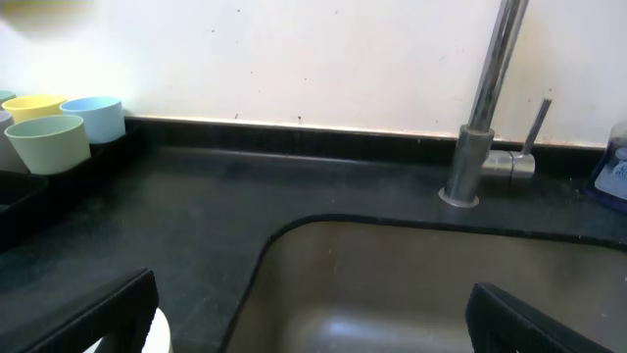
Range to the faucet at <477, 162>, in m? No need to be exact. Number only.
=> 0.37
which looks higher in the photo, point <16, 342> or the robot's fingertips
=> the robot's fingertips
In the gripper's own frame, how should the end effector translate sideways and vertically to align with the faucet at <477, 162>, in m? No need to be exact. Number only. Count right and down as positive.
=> [0.19, 0.08]
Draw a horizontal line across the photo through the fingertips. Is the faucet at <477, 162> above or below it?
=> above
